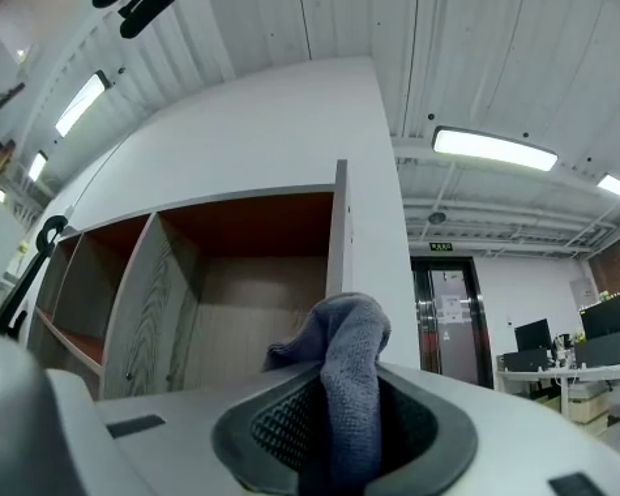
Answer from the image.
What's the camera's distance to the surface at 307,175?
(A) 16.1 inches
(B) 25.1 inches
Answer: (A)
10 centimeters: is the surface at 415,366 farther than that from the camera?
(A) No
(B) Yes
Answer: (B)
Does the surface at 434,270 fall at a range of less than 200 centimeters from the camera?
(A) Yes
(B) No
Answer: (B)
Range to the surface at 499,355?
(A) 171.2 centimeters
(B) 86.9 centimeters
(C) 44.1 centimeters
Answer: (A)
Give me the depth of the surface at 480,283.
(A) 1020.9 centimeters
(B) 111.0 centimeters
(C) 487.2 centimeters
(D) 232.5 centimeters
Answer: (D)
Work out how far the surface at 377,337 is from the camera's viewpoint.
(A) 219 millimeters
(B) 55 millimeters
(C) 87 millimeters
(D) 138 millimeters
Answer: (C)
